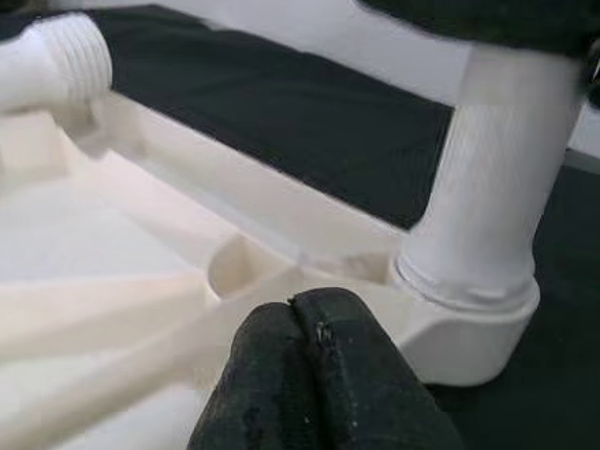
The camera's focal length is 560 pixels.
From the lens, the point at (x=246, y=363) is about 7 cm away.
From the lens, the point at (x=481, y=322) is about 20 cm away.
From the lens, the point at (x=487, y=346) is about 20 cm away.
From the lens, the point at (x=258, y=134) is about 42 cm away.
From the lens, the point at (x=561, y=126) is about 18 cm away.
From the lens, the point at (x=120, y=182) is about 31 cm away.
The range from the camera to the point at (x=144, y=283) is 21 cm.
